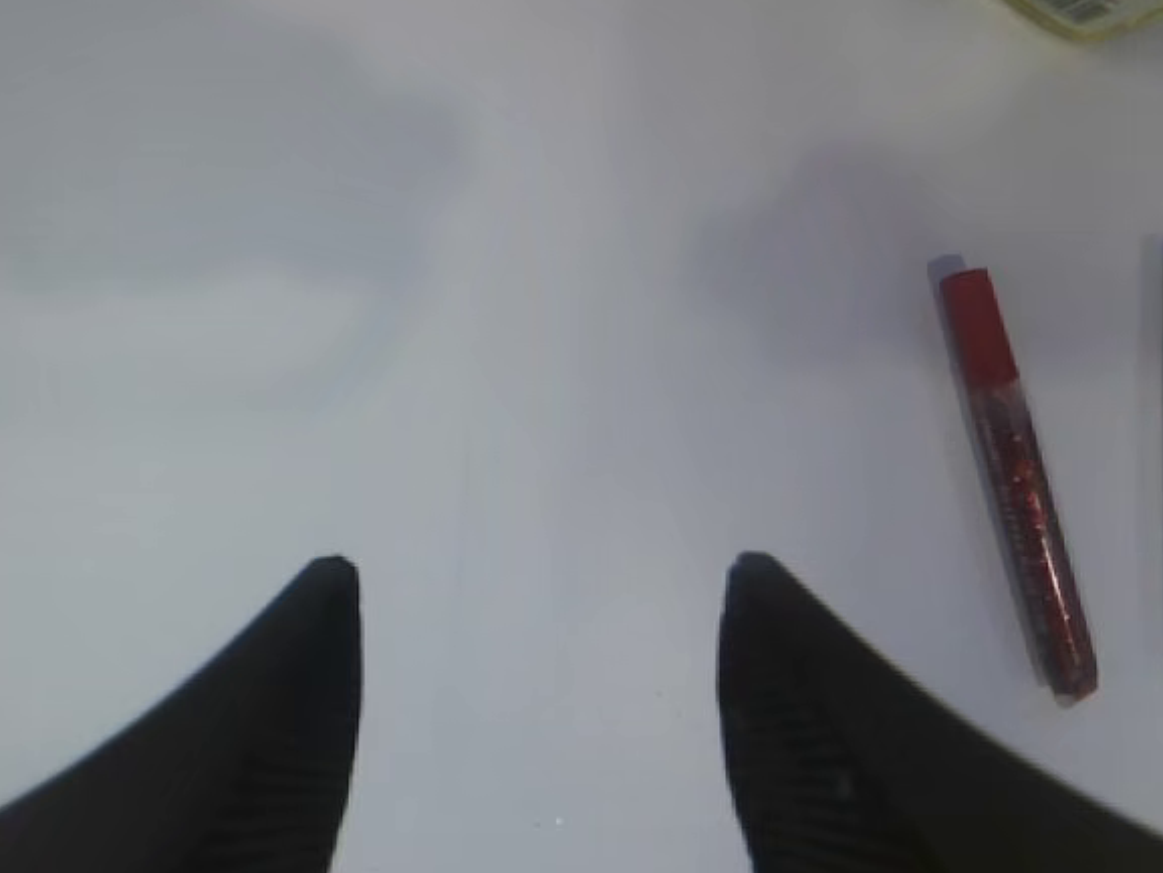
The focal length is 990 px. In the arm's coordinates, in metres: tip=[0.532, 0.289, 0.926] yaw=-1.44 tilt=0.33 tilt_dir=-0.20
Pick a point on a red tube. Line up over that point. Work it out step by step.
Red tube: at (996, 404)
Where the gripper would land: (473, 444)
Gap right in the image ≈ 0.146 m
Gap up in the image ≈ 0.011 m
Image right, in the arm's axes = (cos(yaw), sin(yaw)) = (cos(-1.44), sin(-1.44)) = (0.130, -0.991)
Image up, in the arm's axes = (-sin(yaw), cos(yaw)) = (0.991, 0.130)
Move = gap right * image right + gap up * image up = 0.146 * (0.130, -0.991) + 0.011 * (0.991, 0.130) = (0.030, -0.143) m
New position = tip + move = (0.532, 0.289) + (0.030, -0.143) = (0.562, 0.146) m
Length of the move = sqrt(0.030^2 + (-0.143)^2) = 0.146 m
Lined up before the move (within 0.02 m)? 0.146 >= 0.02, so no
